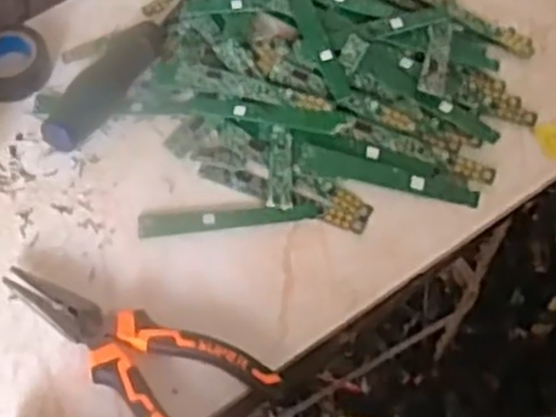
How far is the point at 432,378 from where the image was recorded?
85.1cm

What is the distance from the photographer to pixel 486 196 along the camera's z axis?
474mm

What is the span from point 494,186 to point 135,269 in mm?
204

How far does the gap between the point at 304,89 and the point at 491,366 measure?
0.442 m

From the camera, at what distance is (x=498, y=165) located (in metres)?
0.485

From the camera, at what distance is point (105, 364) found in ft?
1.306

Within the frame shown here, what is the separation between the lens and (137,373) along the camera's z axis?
0.401 metres

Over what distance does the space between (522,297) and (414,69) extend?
1.455ft

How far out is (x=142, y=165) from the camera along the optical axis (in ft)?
1.558

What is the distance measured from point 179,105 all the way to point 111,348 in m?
0.162

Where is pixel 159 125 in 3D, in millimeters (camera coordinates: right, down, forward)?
(-71, -50, 486)

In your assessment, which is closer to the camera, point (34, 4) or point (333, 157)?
point (333, 157)

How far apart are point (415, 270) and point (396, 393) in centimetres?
42.6

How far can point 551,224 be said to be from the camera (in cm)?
90.4

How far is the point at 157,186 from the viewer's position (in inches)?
18.46

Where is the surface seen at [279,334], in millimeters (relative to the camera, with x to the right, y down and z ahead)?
(0, 64, 430)

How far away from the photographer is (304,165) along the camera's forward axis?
47.5 centimetres

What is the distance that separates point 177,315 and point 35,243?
3.65 inches

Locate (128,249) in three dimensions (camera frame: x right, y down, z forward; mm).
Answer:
(-83, 23, 449)

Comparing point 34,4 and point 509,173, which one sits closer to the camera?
point 509,173

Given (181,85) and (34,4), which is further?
(34,4)
